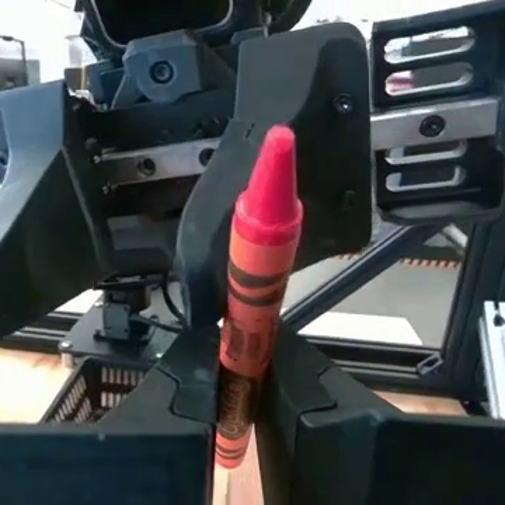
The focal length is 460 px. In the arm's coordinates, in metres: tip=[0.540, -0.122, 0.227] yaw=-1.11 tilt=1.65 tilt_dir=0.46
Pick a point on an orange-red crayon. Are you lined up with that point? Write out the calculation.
Orange-red crayon: at (268, 216)
Going straight down, the gripper lands at: (227, 335)
Gap right in the picture ~ 0.000 m
Gap up in the picture ~ -0.040 m (measured in the arm's xy plane; from this camera angle, the point appears above the landing spot)
Picture right, in the arm's axes = (cos(yaw), sin(yaw)) = (cos(-1.11), sin(-1.11)) = (0.445, -0.896)
Picture up, in the arm's axes = (-sin(yaw), cos(yaw)) = (0.896, 0.445)
Move = gap right * picture right + gap up * picture up = 0.000 * (0.445, -0.896) + (-0.040) * (0.896, 0.445) = (-0.036, -0.018) m
Goal = tip + move = (0.540, -0.122) + (-0.036, -0.018) = (0.504, -0.140) m
Length of the move = sqrt((-0.036)**2 + (-0.018)**2) = 0.040 m
Lined up (within 0.02 m)? 0.040 >= 0.02, so no
